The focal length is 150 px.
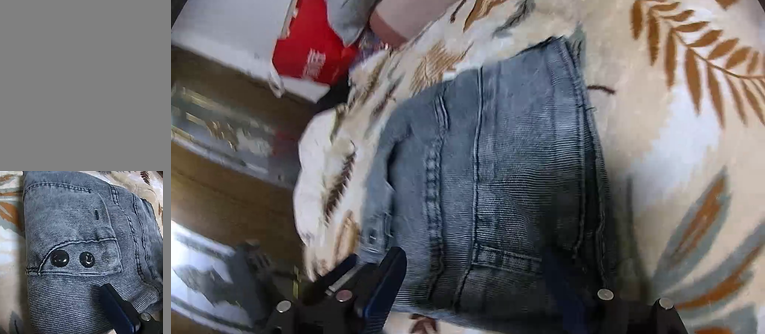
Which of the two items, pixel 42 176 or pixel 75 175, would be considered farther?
pixel 75 175

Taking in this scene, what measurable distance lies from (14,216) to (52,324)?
0.140m

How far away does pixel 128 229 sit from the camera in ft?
0.578

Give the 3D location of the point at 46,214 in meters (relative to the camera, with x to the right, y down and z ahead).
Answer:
(-0.032, -0.035, 0.135)

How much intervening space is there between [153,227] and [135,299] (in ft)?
0.428

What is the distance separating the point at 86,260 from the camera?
0.413 ft

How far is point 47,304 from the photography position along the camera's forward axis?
103 millimetres

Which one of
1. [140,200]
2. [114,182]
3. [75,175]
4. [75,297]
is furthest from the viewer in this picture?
[114,182]

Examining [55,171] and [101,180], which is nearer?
[55,171]

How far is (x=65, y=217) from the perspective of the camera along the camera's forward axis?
140 mm

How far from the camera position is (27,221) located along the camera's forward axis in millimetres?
137

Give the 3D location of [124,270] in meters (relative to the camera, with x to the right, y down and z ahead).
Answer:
(0.043, 0.018, 0.145)

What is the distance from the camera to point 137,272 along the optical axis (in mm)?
158

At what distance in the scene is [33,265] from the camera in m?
0.117

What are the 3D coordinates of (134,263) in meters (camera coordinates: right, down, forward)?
(0.060, 0.012, 0.160)

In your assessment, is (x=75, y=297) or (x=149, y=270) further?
(x=149, y=270)

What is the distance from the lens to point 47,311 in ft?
0.334

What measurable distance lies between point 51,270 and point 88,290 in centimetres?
3.3

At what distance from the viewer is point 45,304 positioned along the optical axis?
0.339ft

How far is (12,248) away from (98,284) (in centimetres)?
9.7

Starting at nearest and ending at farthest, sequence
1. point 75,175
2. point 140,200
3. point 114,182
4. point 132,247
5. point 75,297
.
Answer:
point 75,297 < point 132,247 < point 75,175 < point 140,200 < point 114,182

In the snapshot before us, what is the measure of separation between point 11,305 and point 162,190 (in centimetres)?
54.4

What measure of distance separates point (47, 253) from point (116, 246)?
0.231 feet
